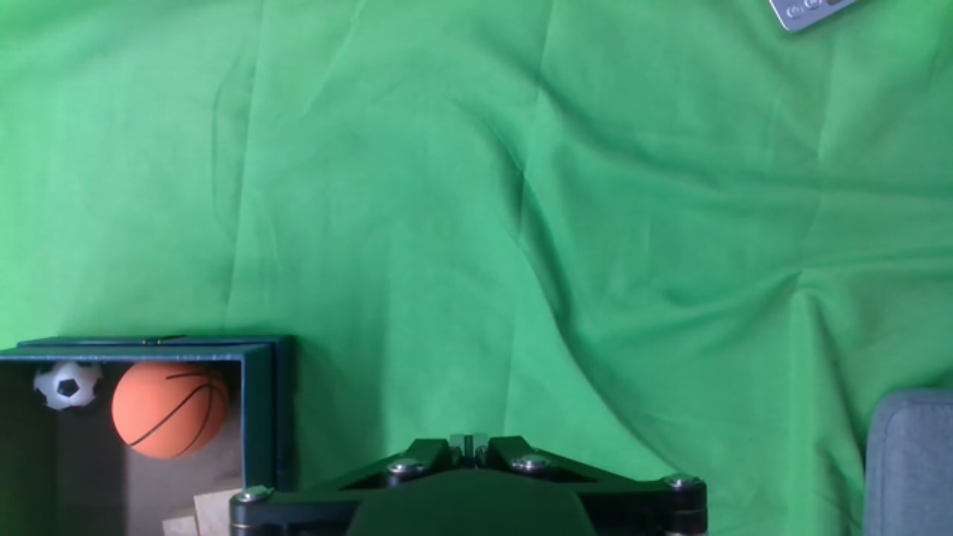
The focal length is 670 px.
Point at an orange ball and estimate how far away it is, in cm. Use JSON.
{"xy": [170, 408], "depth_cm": 35.4}
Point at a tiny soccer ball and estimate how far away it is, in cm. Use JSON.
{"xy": [66, 386], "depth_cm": 37.8}
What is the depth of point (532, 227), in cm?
42.4
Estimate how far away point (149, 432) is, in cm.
34.9
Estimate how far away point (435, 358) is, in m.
0.42
